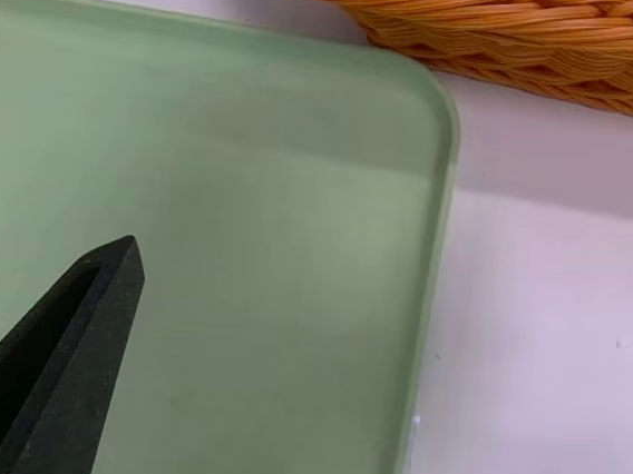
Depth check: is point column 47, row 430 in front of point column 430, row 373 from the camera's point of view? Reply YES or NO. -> YES
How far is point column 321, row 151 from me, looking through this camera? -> approximately 27.1 cm
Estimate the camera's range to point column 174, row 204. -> approximately 26.6 cm
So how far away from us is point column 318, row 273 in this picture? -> approximately 25.4 cm
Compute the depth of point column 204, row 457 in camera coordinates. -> approximately 23.3 cm
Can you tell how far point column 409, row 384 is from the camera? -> approximately 23.6 cm
